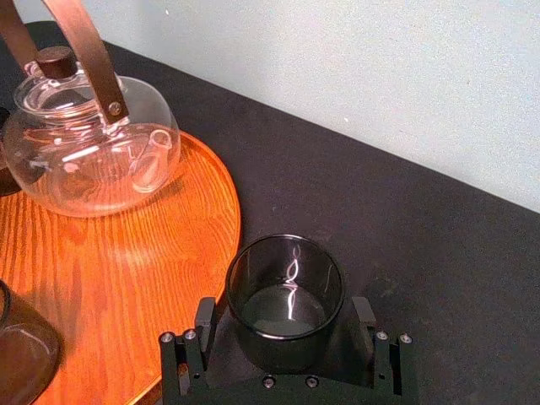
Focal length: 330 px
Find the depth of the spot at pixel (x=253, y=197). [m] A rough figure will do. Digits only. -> 0.31
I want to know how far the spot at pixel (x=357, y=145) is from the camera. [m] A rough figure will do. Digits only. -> 0.36
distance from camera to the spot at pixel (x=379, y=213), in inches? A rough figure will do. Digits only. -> 11
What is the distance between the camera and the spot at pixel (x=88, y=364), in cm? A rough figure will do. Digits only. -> 21
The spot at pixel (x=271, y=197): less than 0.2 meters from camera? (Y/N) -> N
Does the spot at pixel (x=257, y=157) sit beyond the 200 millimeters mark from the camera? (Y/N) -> Y
